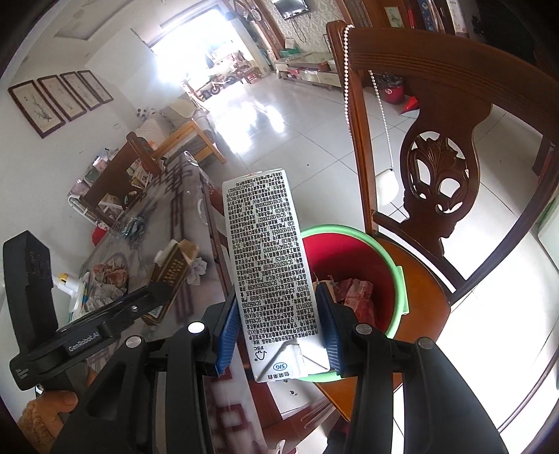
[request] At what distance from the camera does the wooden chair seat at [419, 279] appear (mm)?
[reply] 464
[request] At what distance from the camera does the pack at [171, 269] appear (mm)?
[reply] 174
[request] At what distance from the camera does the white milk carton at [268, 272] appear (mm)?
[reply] 99
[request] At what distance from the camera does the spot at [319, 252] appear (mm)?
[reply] 400
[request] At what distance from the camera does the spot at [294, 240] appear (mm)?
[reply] 103
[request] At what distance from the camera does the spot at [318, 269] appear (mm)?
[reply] 436
